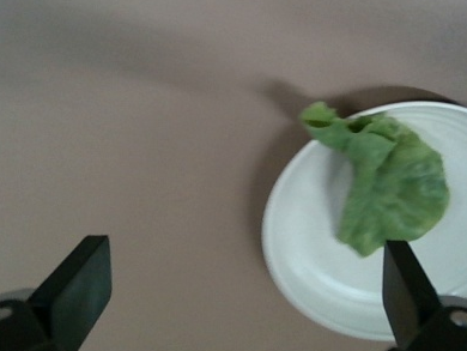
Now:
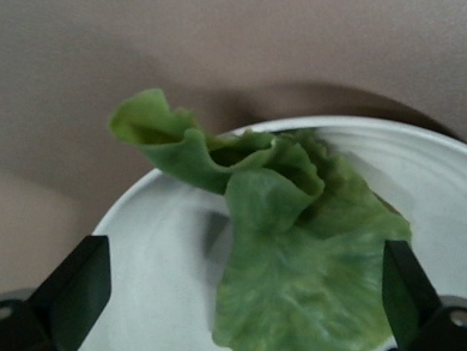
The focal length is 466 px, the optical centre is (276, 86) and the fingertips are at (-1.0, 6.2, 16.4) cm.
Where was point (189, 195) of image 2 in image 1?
[322, 155]
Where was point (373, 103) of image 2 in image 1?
[413, 92]
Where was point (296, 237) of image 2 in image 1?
[383, 170]
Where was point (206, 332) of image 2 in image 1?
[330, 236]
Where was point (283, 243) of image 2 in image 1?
[376, 175]
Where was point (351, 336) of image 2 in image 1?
[416, 224]
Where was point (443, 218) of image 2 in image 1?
[458, 150]
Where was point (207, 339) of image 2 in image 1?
[331, 241]
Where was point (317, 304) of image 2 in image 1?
[395, 209]
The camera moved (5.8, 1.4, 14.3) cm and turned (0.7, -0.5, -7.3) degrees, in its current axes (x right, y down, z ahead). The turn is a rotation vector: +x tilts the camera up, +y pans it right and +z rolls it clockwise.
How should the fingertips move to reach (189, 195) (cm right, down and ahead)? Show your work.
Same point in image 1: (322, 155)
Lens distortion: small
Without the rotation = (322, 155) rotated by (-0.7, 0.5, 7.3) degrees = (317, 166)
Parallax in x = 317 - 189 = 128 px
Pixels from centre = 317 - 276 = 41 px
Depth = (focal length * move right - pixels from centre * move ahead) / parallax = (466 * 5.8 - 41 * 14.3) / 128 = (2702.8 - 586.3) / 128 = 2116.5 / 128 = 16.5 cm
Right of the camera = (x - centre x) * depth / focal length = (189 - 276) * 16.5 / 466 = -3.1 cm
Down from the camera = (y - centre y) * depth / focal length = (195 - 86) * 16.5 / 466 = 3.9 cm
Offset = (right, down, depth) - fingertips = (-3.1, 3.9, 16.5) - (-1.0, 6.2, 16.4) = (-2.1, -2.3, 0.1) cm
If I closed now, would that point be between the fingertips? no
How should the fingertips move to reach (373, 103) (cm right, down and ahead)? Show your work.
Same point in image 1: (413, 92)
Lens distortion: small
Without the rotation = (413, 92) rotated by (-0.7, 0.5, 7.3) degrees = (415, 115)
Parallax in x = 415 - 373 = 42 px
Pixels from centre = 415 - 276 = 139 px
Depth = (focal length * move right - pixels from centre * move ahead) / parallax = (466 * 5.8 - 139 * 14.3) / 42 = (2702.8 - 1987.7) / 42 = 715.1 / 42 = 17.0 cm
Right of the camera = (x - centre x) * depth / focal length = (373 - 276) * 17.0 / 466 = 3.5 cm
Down from the camera = (y - centre y) * depth / focal length = (103 - 86) * 17.0 / 466 = 0.6 cm
Offset = (right, down, depth) - fingertips = (3.5, 0.6, 17.0) - (-1.0, 6.2, 16.4) = (4.5, -5.6, 0.6) cm
If I closed now, would that point be between the fingertips? no
